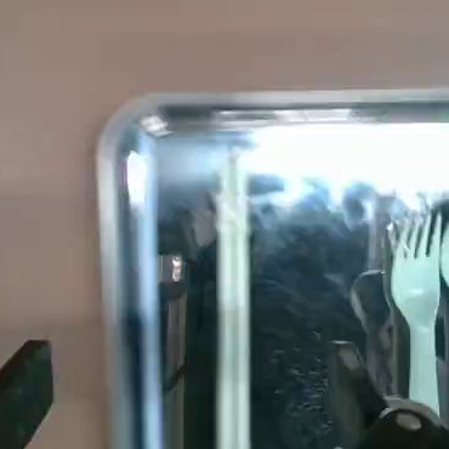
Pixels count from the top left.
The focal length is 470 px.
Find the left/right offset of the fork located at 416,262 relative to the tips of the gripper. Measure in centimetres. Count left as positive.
-10.7

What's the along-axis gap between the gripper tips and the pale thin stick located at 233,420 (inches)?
2.5

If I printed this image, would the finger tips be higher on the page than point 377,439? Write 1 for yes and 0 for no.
1

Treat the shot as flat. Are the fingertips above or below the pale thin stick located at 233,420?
above

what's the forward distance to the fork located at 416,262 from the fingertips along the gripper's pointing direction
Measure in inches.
3.3

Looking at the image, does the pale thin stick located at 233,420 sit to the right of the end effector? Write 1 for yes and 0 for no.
1

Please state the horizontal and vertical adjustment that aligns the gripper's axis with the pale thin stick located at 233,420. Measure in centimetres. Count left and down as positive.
-1.5, 6.7

